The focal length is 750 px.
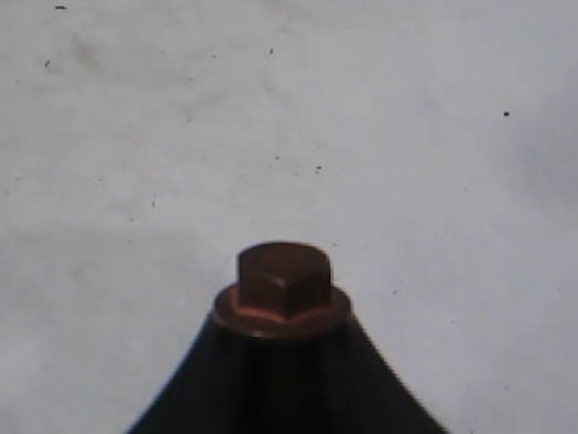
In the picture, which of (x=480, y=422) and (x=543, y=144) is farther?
(x=543, y=144)

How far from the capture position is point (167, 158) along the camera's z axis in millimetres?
280

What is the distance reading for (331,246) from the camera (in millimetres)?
269

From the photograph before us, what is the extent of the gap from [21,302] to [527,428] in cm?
16.7

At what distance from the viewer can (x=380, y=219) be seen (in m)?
0.276

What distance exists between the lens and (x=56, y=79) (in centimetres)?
29.3

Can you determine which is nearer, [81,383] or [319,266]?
[319,266]

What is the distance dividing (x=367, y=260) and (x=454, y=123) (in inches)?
2.87

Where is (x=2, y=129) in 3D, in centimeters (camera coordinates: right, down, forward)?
(-10.8, -3.3, 28.0)

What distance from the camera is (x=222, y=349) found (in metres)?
0.101

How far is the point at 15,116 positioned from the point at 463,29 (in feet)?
0.627

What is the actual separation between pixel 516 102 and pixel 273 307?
0.234 m

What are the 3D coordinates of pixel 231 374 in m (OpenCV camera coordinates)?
(-0.007, 0.019, 0.095)

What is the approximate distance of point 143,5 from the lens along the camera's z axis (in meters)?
0.316

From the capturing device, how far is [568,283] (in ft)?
0.886

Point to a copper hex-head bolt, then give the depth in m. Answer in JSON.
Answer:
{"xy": [282, 290], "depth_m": 0.101}

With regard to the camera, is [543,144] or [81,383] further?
[543,144]

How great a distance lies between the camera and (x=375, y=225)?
27.4 centimetres
